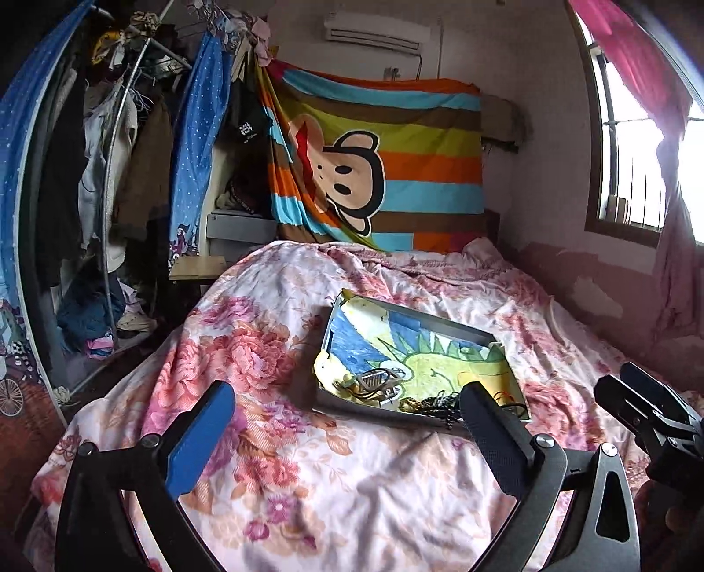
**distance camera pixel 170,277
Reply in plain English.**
Measured from the camera, pixel 170,277 is 83.7 cm away.

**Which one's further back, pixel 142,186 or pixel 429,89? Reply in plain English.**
Looking at pixel 142,186 and pixel 429,89, the one further back is pixel 429,89.

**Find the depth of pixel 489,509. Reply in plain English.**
Pixel 489,509 sits 22.6 cm from the camera.

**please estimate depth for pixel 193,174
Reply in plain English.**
Pixel 193,174 appears at a camera distance of 85.4 cm.

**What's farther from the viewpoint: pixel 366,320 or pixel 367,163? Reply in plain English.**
Out of pixel 366,320 and pixel 367,163, the one further from the camera is pixel 367,163.

